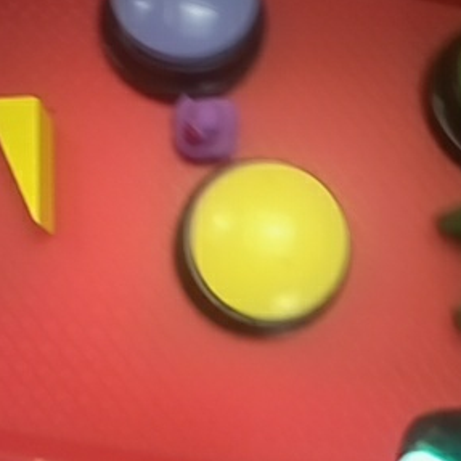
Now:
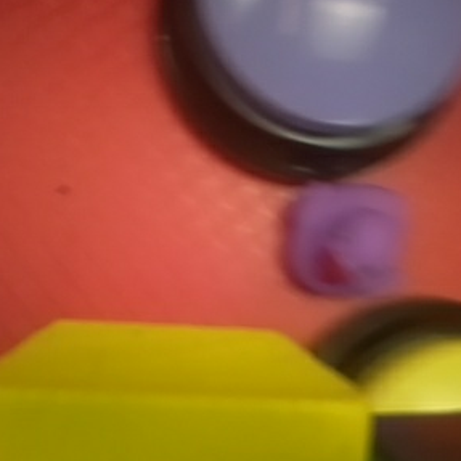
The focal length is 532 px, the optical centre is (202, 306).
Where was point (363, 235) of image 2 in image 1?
[204, 114]
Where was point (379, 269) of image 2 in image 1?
[215, 133]
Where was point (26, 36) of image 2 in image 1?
[34, 35]
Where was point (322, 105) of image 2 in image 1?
[174, 48]
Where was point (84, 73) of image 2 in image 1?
[64, 52]
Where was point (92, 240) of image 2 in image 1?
[67, 137]
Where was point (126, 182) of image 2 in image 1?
[85, 106]
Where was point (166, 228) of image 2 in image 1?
[107, 130]
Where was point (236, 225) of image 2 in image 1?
[147, 127]
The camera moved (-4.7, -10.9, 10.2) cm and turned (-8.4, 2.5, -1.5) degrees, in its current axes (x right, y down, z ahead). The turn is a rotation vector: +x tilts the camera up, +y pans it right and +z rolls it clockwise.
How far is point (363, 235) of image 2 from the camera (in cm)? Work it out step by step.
In image 1: (204, 114)
Lens distortion: small
Corrected for the turn = (204, 114) rotated by (8.4, -2.5, 1.5) degrees = (187, 20)
Disparity in y = 20 − 235 = -215 px
Pixels from centre = 20 − 306 = -286 px
Depth = (focal length × move down − pixels from centre × move ahead) ÷ disparity = (532 × (-10.9) − (-286) × 10.2) ÷ (-215) = (-5798.8 − (-2917.2)) ÷ (-215) = -2881.6 ÷ (-215) = 13.4 cm
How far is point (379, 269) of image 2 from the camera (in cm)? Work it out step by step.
In image 1: (215, 133)
Lens distortion: small
Corrected for the turn = (215, 133) rotated by (8.4, -2.5, 1.5) degrees = (198, 42)
Disparity in y = 42 − 269 = -227 px
Pixels from centre = 42 − 306 = -264 px
Depth = (focal length × move down − pixels from centre × move ahead) ÷ disparity = (532 × (-10.9) − (-264) × 10.2) ÷ (-227) = (-5798.8 − (-2692.8)) ÷ (-227) = -3106 ÷ (-227) = 13.7 cm
